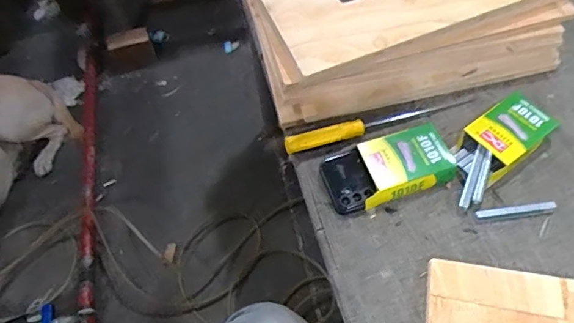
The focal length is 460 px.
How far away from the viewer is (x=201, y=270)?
1087mm

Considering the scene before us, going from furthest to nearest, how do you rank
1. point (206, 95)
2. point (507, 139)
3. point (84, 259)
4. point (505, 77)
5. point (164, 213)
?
point (206, 95) → point (164, 213) → point (84, 259) → point (505, 77) → point (507, 139)

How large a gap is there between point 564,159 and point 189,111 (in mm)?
1046

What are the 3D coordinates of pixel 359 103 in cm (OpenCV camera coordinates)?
(10.7, -8.5, 66.7)

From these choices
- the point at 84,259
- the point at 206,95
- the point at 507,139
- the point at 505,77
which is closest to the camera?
the point at 507,139

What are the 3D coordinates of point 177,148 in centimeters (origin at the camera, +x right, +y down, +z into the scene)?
(-31.9, -3.6, 132.4)

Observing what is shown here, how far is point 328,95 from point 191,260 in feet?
2.08

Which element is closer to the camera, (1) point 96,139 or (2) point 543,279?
(2) point 543,279

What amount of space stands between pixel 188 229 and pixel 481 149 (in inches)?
30.68

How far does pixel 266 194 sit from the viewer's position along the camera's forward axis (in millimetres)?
1199

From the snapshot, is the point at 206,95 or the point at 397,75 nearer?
the point at 397,75

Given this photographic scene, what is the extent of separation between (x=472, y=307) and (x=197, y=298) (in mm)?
710

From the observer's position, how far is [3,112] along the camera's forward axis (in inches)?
48.22

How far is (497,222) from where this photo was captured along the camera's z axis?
1.870ft

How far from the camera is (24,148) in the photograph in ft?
4.13

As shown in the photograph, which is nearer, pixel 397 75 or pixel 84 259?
pixel 397 75

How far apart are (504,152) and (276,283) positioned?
0.65 meters

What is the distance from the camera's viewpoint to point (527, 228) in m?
0.56

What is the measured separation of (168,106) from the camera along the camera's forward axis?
141.6cm

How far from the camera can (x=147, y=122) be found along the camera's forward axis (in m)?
1.36

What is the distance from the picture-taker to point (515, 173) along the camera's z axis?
0.61 meters

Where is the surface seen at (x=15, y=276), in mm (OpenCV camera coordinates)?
(-675, 285, 1132)

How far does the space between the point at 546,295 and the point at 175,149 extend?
1036 millimetres
